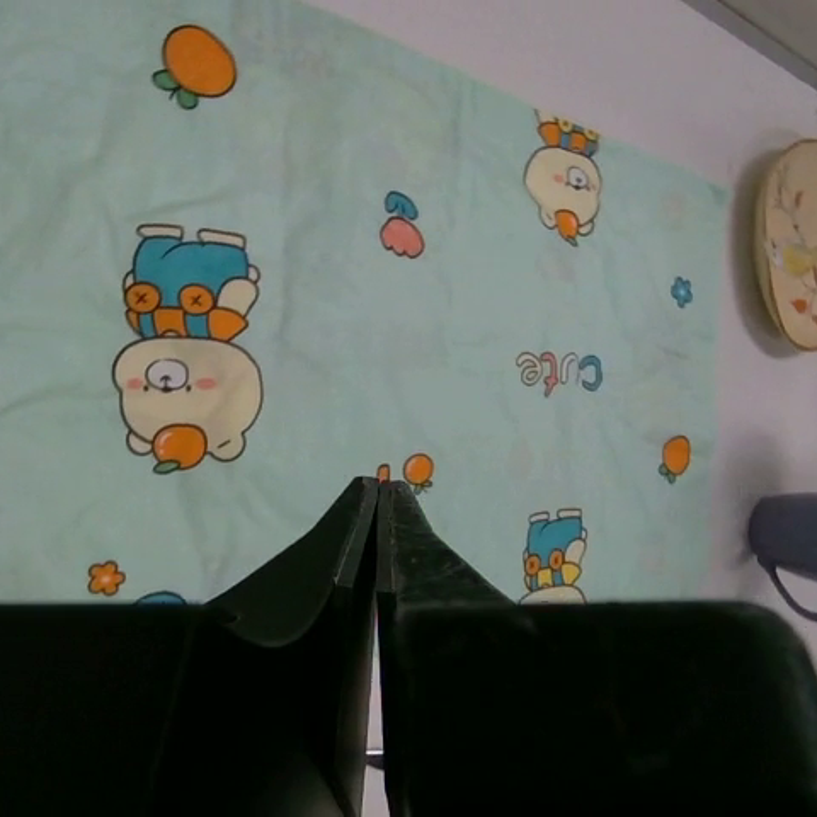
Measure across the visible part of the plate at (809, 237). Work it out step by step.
Real span ≈ 19.7 cm
Edges: (811, 140), (811, 349)
Span in pixels = 349 - 140 = 209 px
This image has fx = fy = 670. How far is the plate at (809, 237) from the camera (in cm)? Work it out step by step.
Depth = focal length · real span / span in pixels = 670 · 19.7 / 209 = 63.2 cm
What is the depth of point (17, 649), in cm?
3.3
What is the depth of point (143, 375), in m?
0.314
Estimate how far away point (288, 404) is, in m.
0.353
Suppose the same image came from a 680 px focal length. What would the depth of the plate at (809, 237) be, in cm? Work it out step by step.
Depth = focal length · real span / span in pixels = 680 · 19.7 / 209 = 64.1 cm
